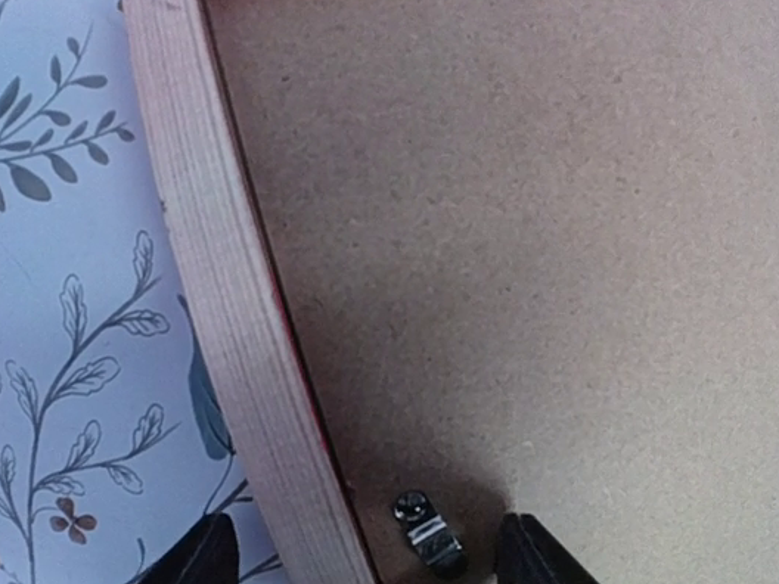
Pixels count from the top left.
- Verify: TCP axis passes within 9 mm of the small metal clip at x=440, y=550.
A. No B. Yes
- A
